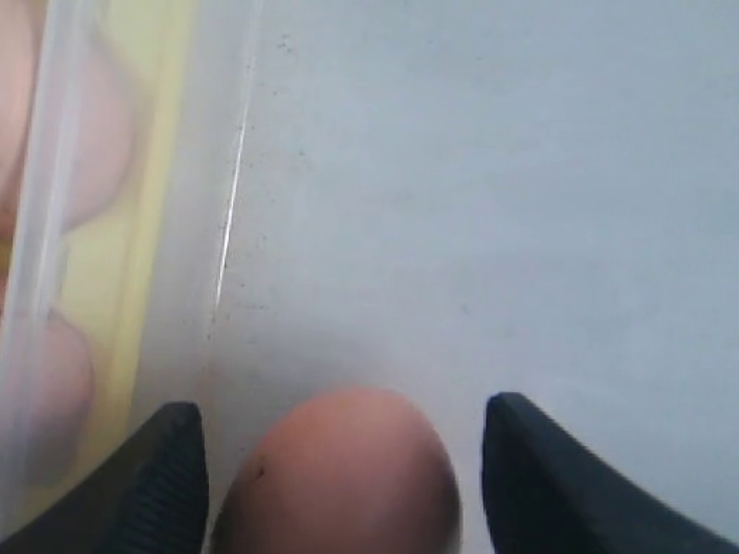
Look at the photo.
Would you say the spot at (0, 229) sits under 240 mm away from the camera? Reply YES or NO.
YES
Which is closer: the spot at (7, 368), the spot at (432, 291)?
The spot at (7, 368)
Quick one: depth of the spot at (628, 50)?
Roughly 136 mm
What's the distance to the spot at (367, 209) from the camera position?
Roughly 143 mm
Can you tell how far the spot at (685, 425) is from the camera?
Roughly 139 mm
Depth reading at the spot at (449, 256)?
Roughly 141 mm
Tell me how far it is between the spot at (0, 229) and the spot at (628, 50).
Roughly 117 mm
